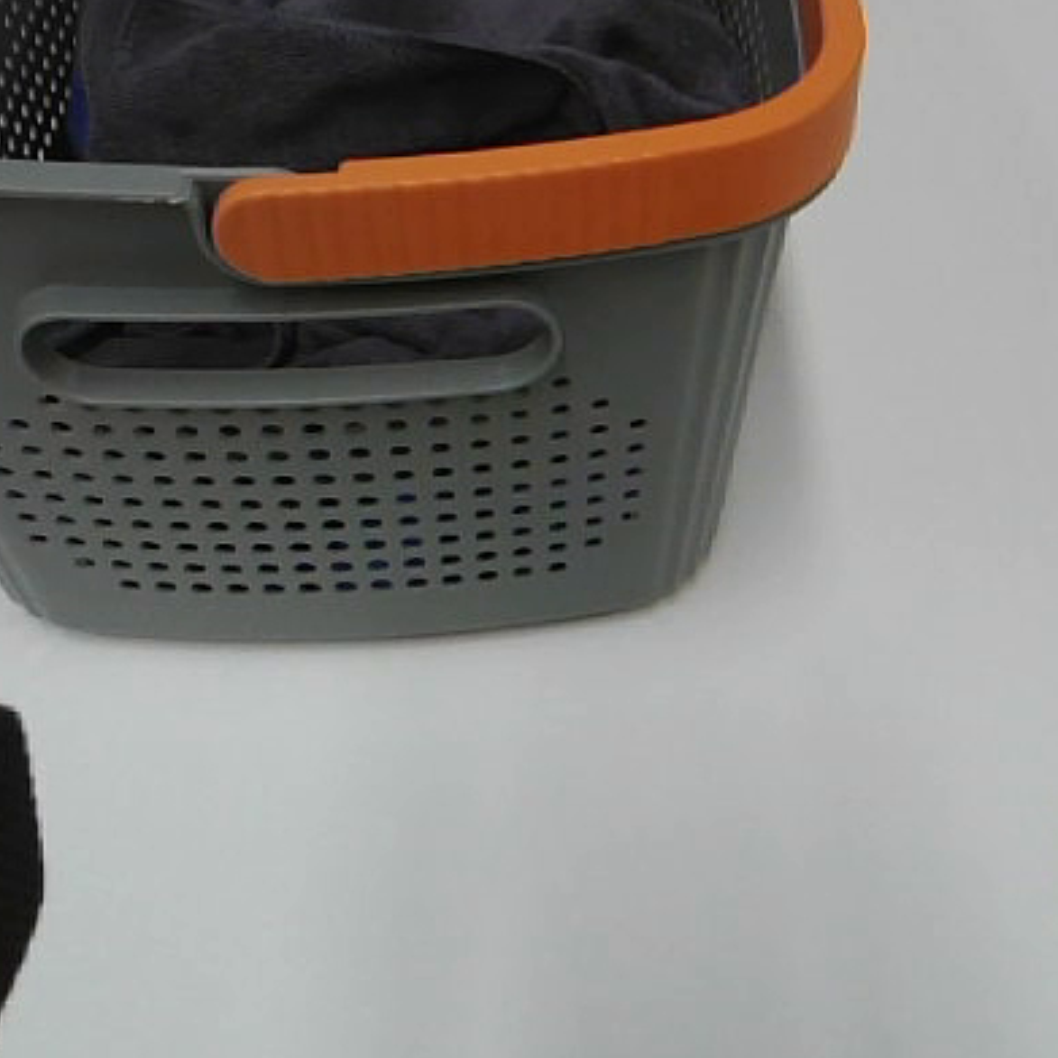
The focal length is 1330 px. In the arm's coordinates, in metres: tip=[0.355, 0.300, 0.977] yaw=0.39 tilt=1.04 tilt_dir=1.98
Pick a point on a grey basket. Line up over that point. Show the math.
Grey basket: at (353, 507)
Where the gripper would land: below the picture
Offset right in the picture ≈ -0.055 m
Offset up in the picture ≈ 0.157 m
Picture right, in the arm's axes = (cos(yaw), sin(yaw)) = (cos(0.39), sin(0.39)) = (0.925, 0.380)
Picture up, in the arm's axes = (-sin(yaw), cos(yaw)) = (-0.380, 0.925)
Move = offset right × picture right + offset up × picture up = -0.055 × (0.925, 0.380) + 0.157 × (-0.380, 0.925) = (-0.111, 0.124) m
Target = tip + move = (0.355, 0.300) + (-0.111, 0.124) = (0.244, 0.424) m
Length of the move = √((-0.111)² + 0.124²) = 0.166 m
Lined up to begin with (within 0.02 m)? 0.166 ≥ 0.02, so no
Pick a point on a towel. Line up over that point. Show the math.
Towel: at (380, 44)
Where the gripper would land: below the picture
Offset right in the picture ≈ -0.054 m
Offset up in the picture ≈ 0.290 m
Picture right, in the arm's axes = (cos(yaw), sin(yaw)) = (cos(0.39), sin(0.39)) = (0.925, 0.380)
Picture up, in the arm's axes = (-sin(yaw), cos(yaw)) = (-0.380, 0.925)
Move = offset right × picture right + offset up × picture up = -0.054 × (0.925, 0.380) + 0.290 × (-0.380, 0.925) = (-0.160, 0.248) m
Target = tip + move = (0.355, 0.300) + (-0.160, 0.248) = (0.195, 0.548) m
Length of the move = √((-0.160)² + 0.248²) = 0.295 m
Lined up to begin with (within 0.02 m)? 0.295 ≥ 0.02, so no
